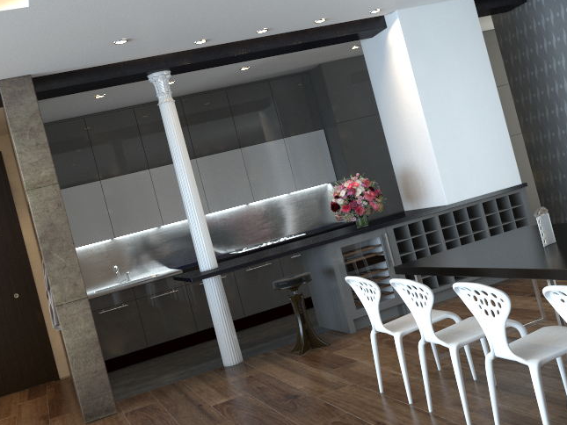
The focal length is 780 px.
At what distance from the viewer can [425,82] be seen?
7890 millimetres

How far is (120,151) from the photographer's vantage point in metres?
9.59

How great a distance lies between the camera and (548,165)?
9069 millimetres

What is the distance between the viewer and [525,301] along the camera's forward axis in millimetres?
6849

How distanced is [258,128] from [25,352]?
393 centimetres

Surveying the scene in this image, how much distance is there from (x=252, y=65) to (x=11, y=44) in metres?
3.67

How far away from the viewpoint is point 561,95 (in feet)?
28.0

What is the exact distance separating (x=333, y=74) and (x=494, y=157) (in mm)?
2789

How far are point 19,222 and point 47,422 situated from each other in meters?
3.03

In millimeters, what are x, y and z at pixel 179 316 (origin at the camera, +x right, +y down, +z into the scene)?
(-1212, 1218, 9272)

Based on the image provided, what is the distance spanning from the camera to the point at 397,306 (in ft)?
25.5

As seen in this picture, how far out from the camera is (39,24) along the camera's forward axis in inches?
211

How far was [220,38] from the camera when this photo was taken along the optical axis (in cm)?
714

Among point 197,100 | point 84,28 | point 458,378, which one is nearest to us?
point 458,378

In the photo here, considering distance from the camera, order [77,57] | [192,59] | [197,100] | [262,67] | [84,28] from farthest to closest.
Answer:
[197,100] > [262,67] > [192,59] > [77,57] > [84,28]

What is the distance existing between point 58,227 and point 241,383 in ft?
6.69

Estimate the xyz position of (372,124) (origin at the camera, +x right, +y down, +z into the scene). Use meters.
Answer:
(1.17, -1.16, 10.16)

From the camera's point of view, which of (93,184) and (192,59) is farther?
(93,184)

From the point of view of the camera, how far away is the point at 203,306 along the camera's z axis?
30.7 ft

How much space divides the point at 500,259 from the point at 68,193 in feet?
20.0

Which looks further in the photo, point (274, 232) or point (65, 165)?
point (274, 232)

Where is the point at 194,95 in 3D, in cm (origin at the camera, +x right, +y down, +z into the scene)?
(-112, -149, 990)

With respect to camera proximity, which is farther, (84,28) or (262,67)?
(262,67)
